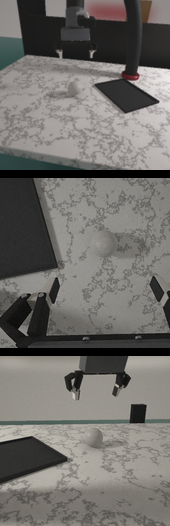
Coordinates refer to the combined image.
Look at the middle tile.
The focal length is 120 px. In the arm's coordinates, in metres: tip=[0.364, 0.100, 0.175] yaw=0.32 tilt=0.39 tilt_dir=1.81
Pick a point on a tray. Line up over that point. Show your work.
Tray: at (11, 226)
Going straight down, the gripper lands at: (98, 255)
Offset right in the picture ≈ -0.181 m
Offset up in the picture ≈ 0.065 m
Picture right, in the arm's axes = (cos(yaw), sin(yaw)) = (cos(0.32), sin(0.32)) = (0.949, 0.315)
Picture up, in the arm's axes = (-sin(yaw), cos(yaw)) = (-0.315, 0.949)
Move = offset right × picture right + offset up × picture up = -0.181 × (0.949, 0.315) + 0.065 × (-0.315, 0.949) = (-0.192, 0.005) m
New position = tip + move = (0.364, 0.100) + (-0.192, 0.005) = (0.172, 0.105) m
Distance to move = √((-0.192)² + 0.005²) = 0.192 m
Lined up before the move (within 0.02 m)? 0.192 ≥ 0.02, so no
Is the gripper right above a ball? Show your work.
Ball: at (104, 244)
Going straight down, the gripper lands at: (98, 255)
Offset right in the picture ≈ 0.008 m
Offset up in the picture ≈ 0.032 m
Picture right, in the arm's axes = (cos(yaw), sin(yaw)) = (cos(0.32), sin(0.32)) = (0.949, 0.315)
Picture up, in the arm's axes = (-sin(yaw), cos(yaw)) = (-0.315, 0.949)
Move = offset right × picture right + offset up × picture up = 0.008 × (0.949, 0.315) + 0.032 × (-0.315, 0.949) = (-0.002, 0.033) m
New position = tip + move = (0.364, 0.100) + (-0.002, 0.033) = (0.362, 0.133) m
Distance to move = √((-0.002)² + 0.033²) = 0.033 m
Lined up (within 0.02 m)? 0.033 ≥ 0.02, so no
